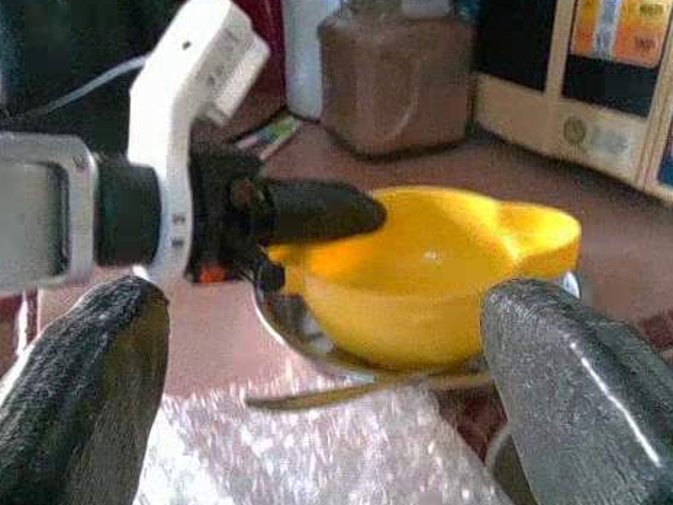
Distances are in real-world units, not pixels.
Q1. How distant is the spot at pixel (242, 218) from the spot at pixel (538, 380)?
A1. around 19.4cm

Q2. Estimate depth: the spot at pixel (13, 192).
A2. around 20.2cm

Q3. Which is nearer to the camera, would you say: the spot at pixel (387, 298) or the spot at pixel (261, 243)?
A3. the spot at pixel (387, 298)

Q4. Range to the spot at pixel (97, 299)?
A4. around 8.2cm

